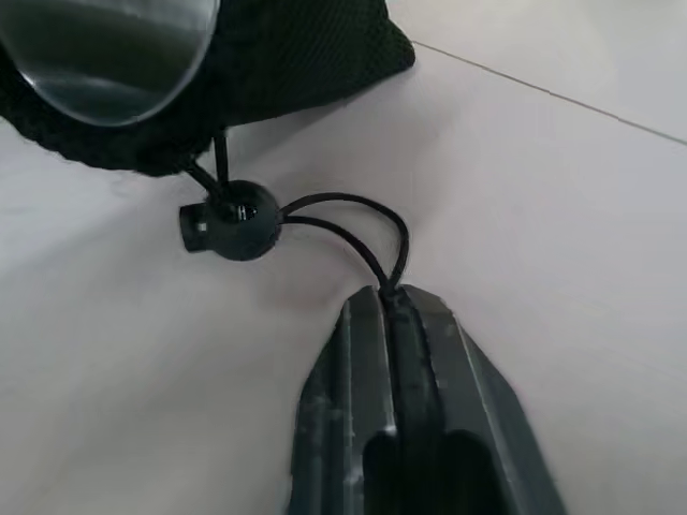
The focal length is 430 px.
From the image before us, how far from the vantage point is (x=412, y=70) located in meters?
0.16

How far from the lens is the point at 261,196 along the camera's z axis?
0.10m

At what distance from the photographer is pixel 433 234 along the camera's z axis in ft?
0.37

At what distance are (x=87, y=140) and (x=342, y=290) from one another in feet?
0.21

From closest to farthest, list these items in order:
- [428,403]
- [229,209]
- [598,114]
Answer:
[428,403]
[229,209]
[598,114]

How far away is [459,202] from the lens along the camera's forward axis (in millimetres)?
119

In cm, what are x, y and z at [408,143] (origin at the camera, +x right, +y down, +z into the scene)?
(2.3, -3.7, 13.6)

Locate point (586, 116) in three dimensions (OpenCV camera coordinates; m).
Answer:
(0.082, -0.047, 0.139)

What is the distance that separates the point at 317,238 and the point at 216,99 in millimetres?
50

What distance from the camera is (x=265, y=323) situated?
0.10 meters

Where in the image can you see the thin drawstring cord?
(354, 230)

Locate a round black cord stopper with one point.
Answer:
(231, 220)

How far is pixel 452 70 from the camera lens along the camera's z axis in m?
0.16

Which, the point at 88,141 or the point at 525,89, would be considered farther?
the point at 525,89

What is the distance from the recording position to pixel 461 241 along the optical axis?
111 mm

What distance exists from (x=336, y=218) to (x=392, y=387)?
0.210ft

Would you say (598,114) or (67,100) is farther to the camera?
(598,114)

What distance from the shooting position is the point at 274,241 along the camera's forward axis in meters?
0.10
